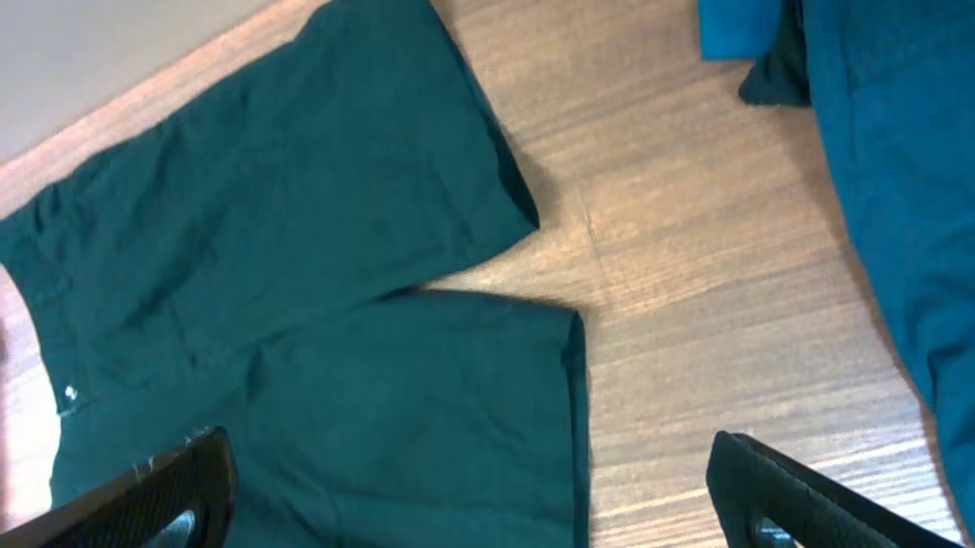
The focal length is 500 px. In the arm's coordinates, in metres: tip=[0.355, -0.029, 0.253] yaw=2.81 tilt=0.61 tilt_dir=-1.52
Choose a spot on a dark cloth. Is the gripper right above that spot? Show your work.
Dark cloth: pixel (221, 256)
Where the gripper would land: (581, 370)
Offset right in the image ≈ -0.317 m
Offset up in the image ≈ 0.094 m
Image right, in the arm's axes = (cos(yaw), sin(yaw)) = (cos(2.81), sin(2.81)) = (-0.946, 0.326)
Image up, in the arm's axes = (-sin(yaw), cos(yaw)) = (-0.326, -0.946)
Move = offset right × image right + offset up × image up = -0.317 × (-0.946, 0.326) + 0.094 × (-0.326, -0.946) = (0.269, -0.192) m
Goal = tip + move = (0.355, -0.029) + (0.269, -0.192) = (0.624, -0.221) m
Distance to move = √(0.269² + (-0.192)²) = 0.330 m
Lined up (within 0.02 m)? 0.330 ≥ 0.02, so no
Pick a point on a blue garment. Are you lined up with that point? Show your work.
Blue garment: pixel (736, 35)
Where the gripper would land: (581, 370)
Offset right in the image ≈ 0.111 m
Offset up in the image ≈ 0.225 m
Image right, in the arm's axes = (cos(yaw), sin(yaw)) = (cos(2.81), sin(2.81)) = (-0.946, 0.326)
Image up, in the arm's axes = (-sin(yaw), cos(yaw)) = (-0.326, -0.946)
Move = offset right × image right + offset up × image up = 0.111 × (-0.946, 0.326) + 0.225 × (-0.326, -0.946) = (-0.178, -0.177) m
Goal = tip + move = (0.355, -0.029) + (-0.178, -0.177) = (0.177, -0.206) m
Distance to move = √((-0.178)² + (-0.177)²) = 0.251 m
Lined up (within 0.02 m)? 0.251 ≥ 0.02, so no
